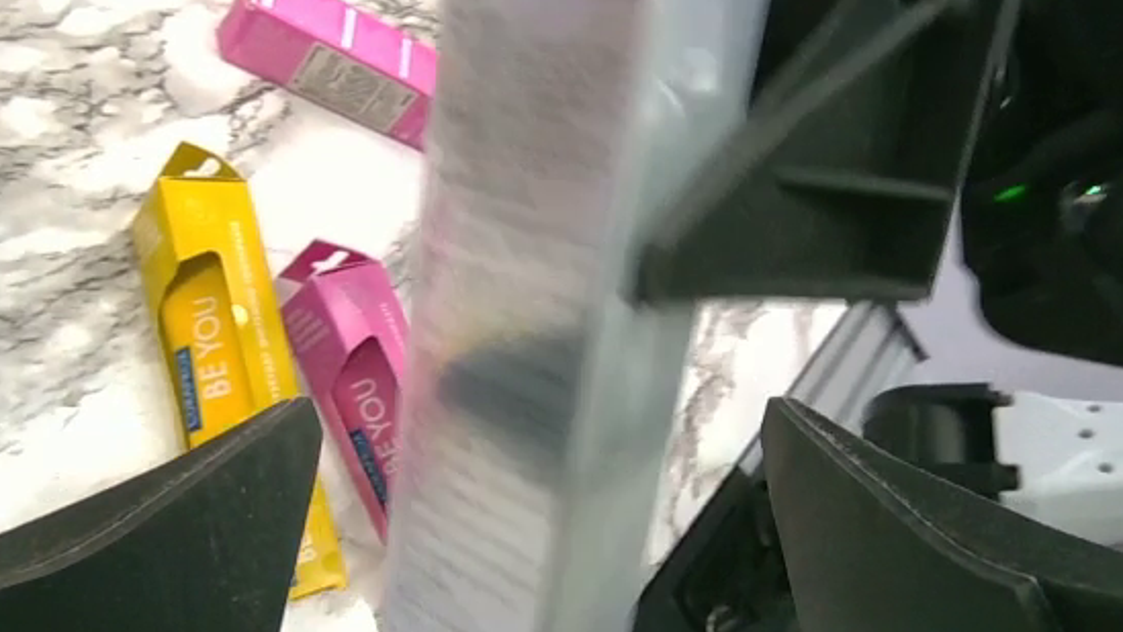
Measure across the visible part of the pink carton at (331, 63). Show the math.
Physical size: about 4.9 cm
Edge pixels: (313, 101), (359, 10)
Apparent size = sqrt((359 - 313)^2 + (101 - 10)^2) = 102 px
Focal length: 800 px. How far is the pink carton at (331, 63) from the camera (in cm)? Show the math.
Distance from the camera = focal length * physical size / apparent size = 800 * 4.9 / 102 = 38.4 cm
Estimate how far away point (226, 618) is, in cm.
11.0
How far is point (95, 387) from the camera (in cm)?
28.1
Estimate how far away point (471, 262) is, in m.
0.140
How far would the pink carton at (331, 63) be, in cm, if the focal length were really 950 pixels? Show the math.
Distance from the camera = focal length * physical size / apparent size = 950 * 4.9 / 102 = 45.6 cm
